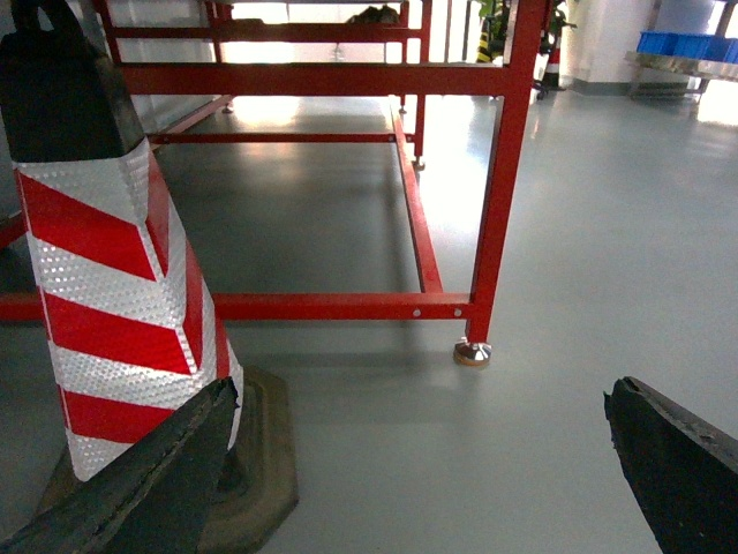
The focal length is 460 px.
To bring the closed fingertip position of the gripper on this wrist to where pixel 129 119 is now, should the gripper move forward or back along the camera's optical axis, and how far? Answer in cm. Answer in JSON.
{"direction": "forward", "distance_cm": 39.0}

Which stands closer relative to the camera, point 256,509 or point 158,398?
point 158,398

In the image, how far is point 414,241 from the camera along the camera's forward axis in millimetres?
1136

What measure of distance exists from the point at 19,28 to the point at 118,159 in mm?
134

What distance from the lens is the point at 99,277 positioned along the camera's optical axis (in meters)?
0.50

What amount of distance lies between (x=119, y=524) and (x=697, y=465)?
89 mm

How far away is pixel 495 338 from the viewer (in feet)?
3.35

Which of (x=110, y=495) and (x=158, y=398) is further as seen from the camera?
(x=158, y=398)

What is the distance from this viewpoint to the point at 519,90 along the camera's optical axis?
677 millimetres

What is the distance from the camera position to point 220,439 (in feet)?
0.30

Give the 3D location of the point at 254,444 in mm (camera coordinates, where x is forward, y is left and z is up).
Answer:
(740, 195, -253)

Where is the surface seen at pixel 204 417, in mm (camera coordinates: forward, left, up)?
(83, 31, -23)

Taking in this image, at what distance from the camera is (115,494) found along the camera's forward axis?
6.6 centimetres

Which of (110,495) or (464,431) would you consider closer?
(110,495)

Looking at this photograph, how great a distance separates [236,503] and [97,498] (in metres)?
0.67

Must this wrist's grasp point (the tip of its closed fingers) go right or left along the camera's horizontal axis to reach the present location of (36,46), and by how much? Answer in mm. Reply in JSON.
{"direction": "left", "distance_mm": 316}

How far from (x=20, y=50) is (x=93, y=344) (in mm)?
299

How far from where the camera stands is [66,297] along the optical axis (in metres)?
0.50

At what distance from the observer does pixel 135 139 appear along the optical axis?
1.640 feet

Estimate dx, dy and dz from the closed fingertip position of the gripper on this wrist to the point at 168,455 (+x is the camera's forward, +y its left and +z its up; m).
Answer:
(-0.027, 0.042, -0.004)

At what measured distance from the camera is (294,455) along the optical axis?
0.73m

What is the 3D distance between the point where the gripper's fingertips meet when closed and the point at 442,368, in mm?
860

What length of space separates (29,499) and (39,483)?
2.6 cm

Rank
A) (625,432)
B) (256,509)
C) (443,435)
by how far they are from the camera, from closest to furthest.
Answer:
1. (625,432)
2. (256,509)
3. (443,435)

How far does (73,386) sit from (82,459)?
0.11 meters

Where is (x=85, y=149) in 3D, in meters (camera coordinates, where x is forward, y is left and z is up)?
(0.448, 0.282, 0.134)

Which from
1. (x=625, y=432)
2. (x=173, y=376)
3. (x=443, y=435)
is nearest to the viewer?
(x=625, y=432)
